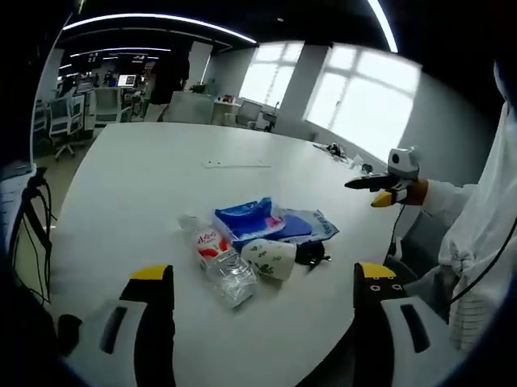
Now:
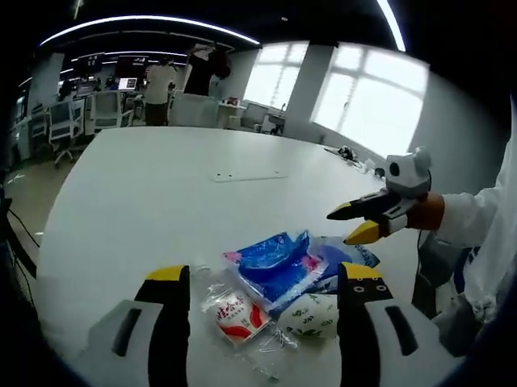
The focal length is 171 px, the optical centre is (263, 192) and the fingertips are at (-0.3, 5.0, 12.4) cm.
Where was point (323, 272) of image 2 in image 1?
[281, 229]
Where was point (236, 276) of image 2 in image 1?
[215, 223]
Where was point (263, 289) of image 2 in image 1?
[233, 231]
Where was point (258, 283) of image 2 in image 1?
[230, 228]
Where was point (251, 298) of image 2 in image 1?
[223, 235]
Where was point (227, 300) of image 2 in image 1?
[205, 232]
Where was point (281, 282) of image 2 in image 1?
[246, 229]
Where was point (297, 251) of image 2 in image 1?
[260, 210]
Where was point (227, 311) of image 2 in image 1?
[204, 239]
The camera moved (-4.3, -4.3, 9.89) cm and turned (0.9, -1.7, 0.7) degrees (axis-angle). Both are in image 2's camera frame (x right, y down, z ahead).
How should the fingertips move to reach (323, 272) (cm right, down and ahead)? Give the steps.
Match in image 1: (281, 229)
Lens distortion: too large to triangulate
Depth ~ 22.0 cm
Right of the camera ~ 8.8 cm
Down from the camera ~ 11.8 cm
Offset = (right, down, depth) - fingertips = (8.8, 11.8, 22.0) - (-0.3, 5.0, 12.4) = (9.1, 6.8, 9.6) cm
Between the fingers? no
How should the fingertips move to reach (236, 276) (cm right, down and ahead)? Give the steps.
Match in image 1: (215, 223)
Lens distortion: too large to triangulate
Depth ~ 16.8 cm
Right of the camera ~ -3.0 cm
Down from the camera ~ 9.3 cm
Offset = (right, down, depth) - fingertips = (-3.0, 9.3, 16.8) - (-0.3, 5.0, 12.4) = (-2.7, 4.3, 4.4) cm
Between the fingers? no
